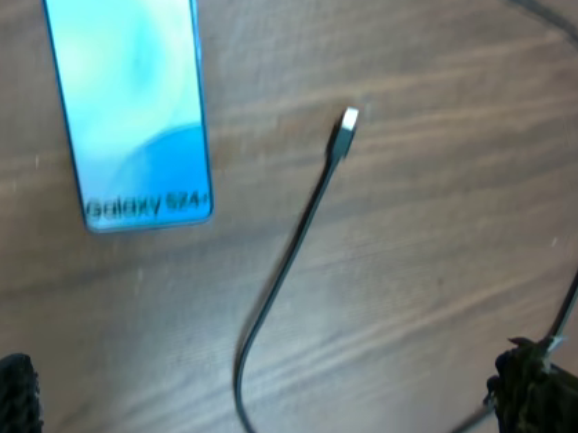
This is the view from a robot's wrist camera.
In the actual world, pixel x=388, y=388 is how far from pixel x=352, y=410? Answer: 0.031 m
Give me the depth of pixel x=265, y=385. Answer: 0.315 m
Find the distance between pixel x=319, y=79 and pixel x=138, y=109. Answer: 0.105 m
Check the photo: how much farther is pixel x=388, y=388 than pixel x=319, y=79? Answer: 0.074 m
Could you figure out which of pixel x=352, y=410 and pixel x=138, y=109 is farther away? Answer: pixel x=352, y=410
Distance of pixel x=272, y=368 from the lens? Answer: 0.312 m
